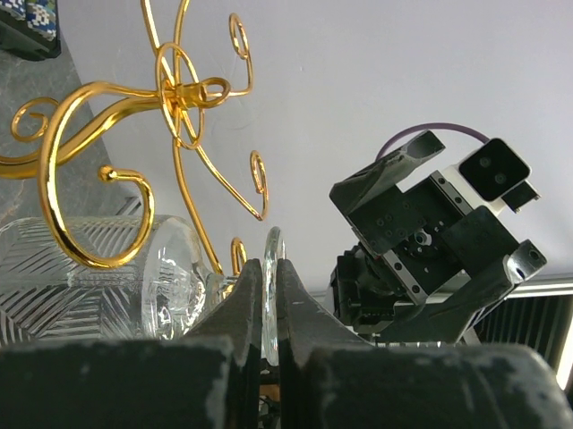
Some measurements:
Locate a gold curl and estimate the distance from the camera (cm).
[86, 179], 62.5 cm

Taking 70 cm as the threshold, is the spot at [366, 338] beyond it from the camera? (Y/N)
N.

